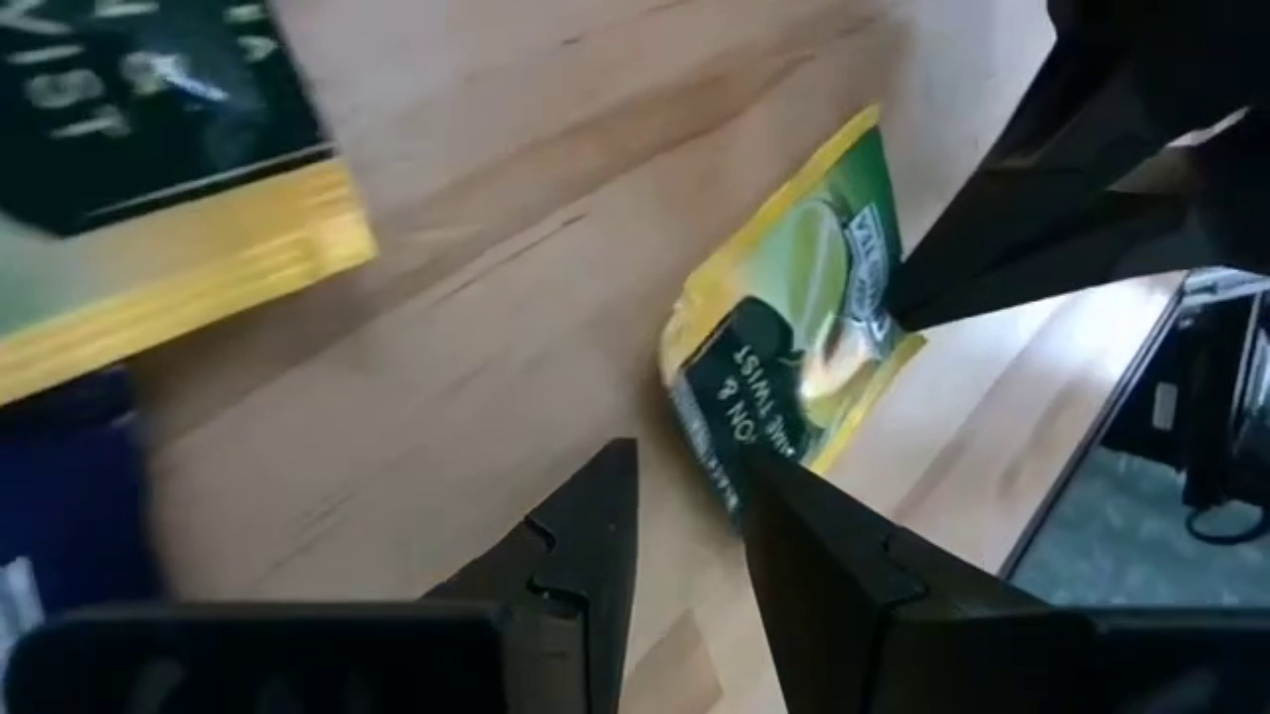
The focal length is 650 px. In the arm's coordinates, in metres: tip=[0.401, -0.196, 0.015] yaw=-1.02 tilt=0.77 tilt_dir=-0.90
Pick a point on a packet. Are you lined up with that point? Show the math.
Packet: at (786, 348)
Going straight down, the gripper lands at: (661, 459)
Gap right in the image ≈ 0.029 m
Gap up in the image ≈ 0.016 m
Image right, in the arm's axes = (cos(yaw), sin(yaw)) = (cos(-1.02), sin(-1.02)) = (0.523, -0.852)
Image up, in the arm's axes = (-sin(yaw), cos(yaw)) = (0.852, 0.523)
Move = gap right * image right + gap up * image up = 0.029 * (0.523, -0.852) + 0.016 * (0.852, 0.523) = (0.029, -0.016) m
Target = tip + move = (0.401, -0.196) + (0.029, -0.016) = (0.430, -0.212) m
Length of the move = sqrt(0.029^2 + (-0.016)^2) = 0.033 m
Lined up (within 0.02 m)? 0.033 >= 0.02, so no
